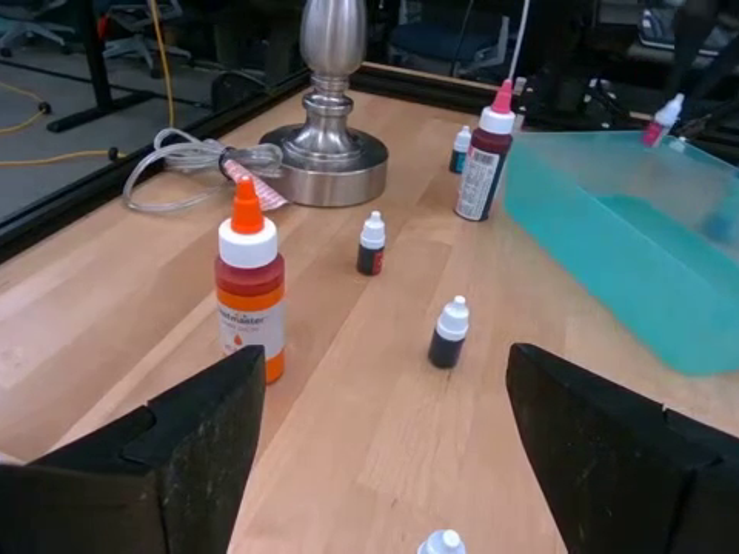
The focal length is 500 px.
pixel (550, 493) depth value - 9.0 centimetres
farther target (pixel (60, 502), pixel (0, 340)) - pixel (0, 340)
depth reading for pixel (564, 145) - 49.2 centimetres
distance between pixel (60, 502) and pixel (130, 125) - 327.0 centimetres
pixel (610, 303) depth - 37.8 centimetres
